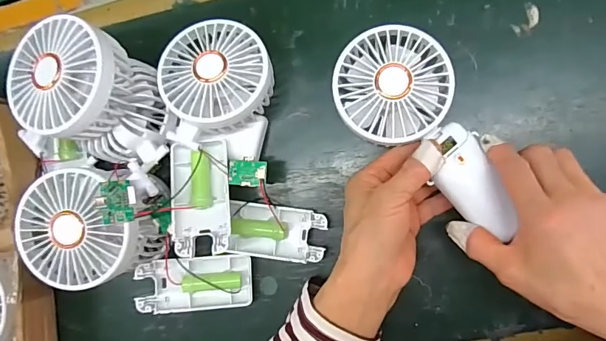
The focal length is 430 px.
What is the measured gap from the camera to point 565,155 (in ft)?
0.924

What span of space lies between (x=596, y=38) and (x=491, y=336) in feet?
0.846

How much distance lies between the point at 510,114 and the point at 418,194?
102 millimetres

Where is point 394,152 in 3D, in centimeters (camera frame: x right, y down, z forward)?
(7.2, -1.4, 33.2)

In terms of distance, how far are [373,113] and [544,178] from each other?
0.400ft

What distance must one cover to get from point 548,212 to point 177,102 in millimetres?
271

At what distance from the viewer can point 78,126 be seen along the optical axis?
1.034 ft

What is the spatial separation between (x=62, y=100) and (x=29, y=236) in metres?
0.108

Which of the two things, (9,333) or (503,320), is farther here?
(9,333)

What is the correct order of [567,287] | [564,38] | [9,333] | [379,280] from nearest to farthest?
[567,287]
[379,280]
[564,38]
[9,333]

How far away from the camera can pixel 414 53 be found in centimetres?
31.3

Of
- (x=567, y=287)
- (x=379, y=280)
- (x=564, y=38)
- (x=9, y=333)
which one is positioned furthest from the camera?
(x=9, y=333)

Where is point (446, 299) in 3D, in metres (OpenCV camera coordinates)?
(0.121, 0.108, 0.351)

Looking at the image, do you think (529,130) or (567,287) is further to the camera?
(529,130)

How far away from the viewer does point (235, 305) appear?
0.372 m

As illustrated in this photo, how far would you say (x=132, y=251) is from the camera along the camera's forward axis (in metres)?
0.326

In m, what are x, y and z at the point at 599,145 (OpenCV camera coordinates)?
(0.241, -0.021, 0.333)

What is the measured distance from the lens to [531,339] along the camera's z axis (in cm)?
34.0

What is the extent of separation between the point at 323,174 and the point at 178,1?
0.663 ft

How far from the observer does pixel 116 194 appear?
305 millimetres

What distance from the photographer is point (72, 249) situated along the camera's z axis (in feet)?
1.034

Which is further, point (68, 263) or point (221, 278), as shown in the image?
point (221, 278)

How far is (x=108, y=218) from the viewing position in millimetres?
300
